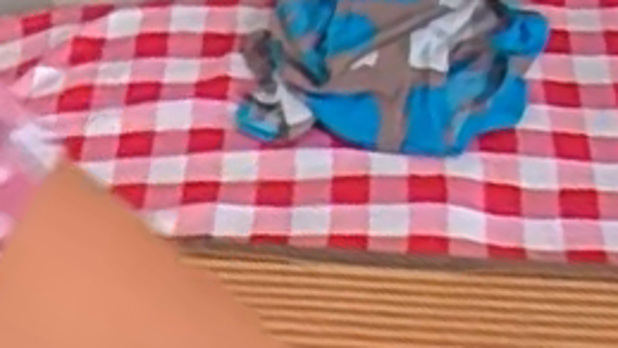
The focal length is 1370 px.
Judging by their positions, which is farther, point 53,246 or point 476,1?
point 476,1

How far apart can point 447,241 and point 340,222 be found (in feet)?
0.219

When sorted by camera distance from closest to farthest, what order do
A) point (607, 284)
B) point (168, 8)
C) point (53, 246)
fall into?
point (53, 246) < point (607, 284) < point (168, 8)

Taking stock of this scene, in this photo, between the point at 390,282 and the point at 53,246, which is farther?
the point at 390,282

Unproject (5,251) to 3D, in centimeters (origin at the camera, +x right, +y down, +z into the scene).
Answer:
(-7.3, 1.9, 32.9)

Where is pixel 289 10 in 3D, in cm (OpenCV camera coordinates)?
(-1.3, -11.5, 95.9)

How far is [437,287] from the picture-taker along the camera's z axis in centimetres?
80.9

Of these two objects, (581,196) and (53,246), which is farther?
(581,196)

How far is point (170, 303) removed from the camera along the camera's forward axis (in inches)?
13.47

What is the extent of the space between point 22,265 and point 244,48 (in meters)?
0.645

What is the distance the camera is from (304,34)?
3.065ft

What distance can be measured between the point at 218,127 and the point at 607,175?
25.9 centimetres

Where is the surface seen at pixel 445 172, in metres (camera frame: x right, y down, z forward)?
(0.086, -0.001, 0.869)

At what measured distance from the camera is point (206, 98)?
946 millimetres

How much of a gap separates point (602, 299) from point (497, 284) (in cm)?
6.0

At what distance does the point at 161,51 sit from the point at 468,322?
32.3 centimetres

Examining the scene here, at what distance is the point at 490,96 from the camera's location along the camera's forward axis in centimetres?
90.7

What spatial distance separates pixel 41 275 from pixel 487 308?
0.498m

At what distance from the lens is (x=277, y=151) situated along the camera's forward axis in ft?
2.919

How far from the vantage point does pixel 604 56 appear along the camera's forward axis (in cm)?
95.0

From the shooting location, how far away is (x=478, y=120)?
895 millimetres

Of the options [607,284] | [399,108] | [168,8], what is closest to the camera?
[607,284]

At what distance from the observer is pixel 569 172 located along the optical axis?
0.880 metres
